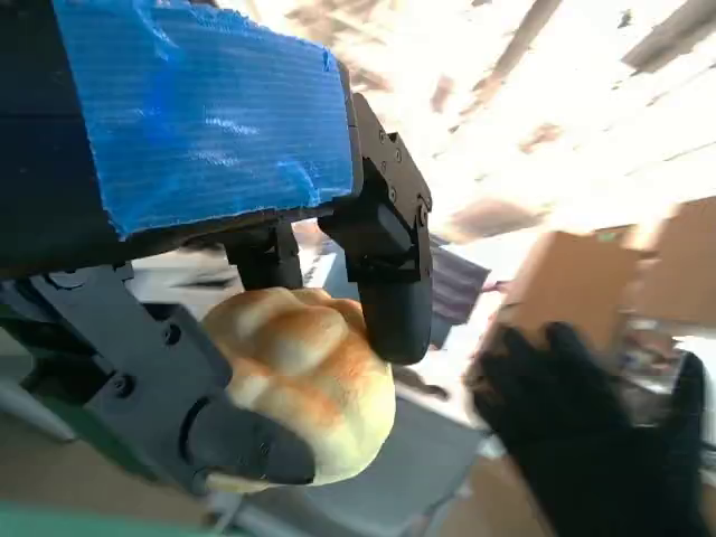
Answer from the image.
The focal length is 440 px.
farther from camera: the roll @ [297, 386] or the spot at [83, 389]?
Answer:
That's the roll @ [297, 386].
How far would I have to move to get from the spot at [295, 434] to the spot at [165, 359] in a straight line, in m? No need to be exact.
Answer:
Roughly 0.04 meters.
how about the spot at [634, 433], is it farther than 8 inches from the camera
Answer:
yep
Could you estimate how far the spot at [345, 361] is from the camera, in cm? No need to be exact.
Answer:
Estimated at 12 centimeters.
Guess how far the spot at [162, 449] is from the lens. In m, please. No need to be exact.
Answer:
0.07 meters from the camera.
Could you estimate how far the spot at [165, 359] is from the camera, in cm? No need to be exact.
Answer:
Estimated at 7 centimeters.
